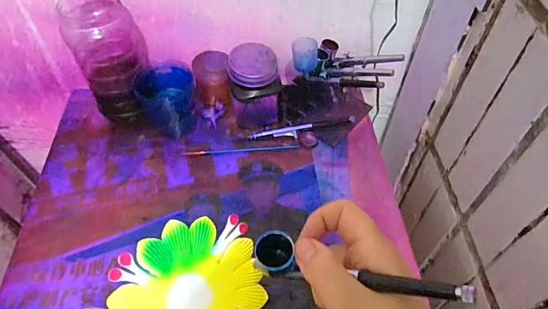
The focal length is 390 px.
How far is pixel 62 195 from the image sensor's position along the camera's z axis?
491 millimetres

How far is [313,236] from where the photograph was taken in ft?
0.836

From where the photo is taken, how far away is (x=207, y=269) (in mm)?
335

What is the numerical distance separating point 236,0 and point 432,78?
285 millimetres

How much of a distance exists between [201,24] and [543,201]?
44.1cm

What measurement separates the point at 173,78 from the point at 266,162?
0.550ft

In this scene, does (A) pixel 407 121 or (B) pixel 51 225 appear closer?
(B) pixel 51 225

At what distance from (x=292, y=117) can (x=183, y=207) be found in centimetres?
19.8

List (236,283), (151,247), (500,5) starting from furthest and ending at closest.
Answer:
(500,5)
(236,283)
(151,247)

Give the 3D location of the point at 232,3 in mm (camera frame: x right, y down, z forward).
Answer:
(-53, -196, 507)

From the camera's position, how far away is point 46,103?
2.034 feet

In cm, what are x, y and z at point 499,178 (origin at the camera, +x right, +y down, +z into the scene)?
(24.2, 2.6, 41.4)

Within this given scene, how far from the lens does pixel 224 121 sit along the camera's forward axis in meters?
0.558

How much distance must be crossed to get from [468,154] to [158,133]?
40.3 cm

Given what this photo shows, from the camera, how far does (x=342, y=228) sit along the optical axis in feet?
0.814

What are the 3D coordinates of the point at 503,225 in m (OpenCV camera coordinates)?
(0.240, 0.074, 0.405)

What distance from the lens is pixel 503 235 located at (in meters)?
0.407

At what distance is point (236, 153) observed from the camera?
526 millimetres

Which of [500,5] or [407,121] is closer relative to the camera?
[500,5]

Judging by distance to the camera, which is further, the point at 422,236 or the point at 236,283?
the point at 422,236

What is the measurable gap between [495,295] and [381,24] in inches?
14.64

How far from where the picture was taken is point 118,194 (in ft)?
1.610

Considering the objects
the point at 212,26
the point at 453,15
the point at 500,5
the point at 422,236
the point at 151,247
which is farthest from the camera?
the point at 422,236
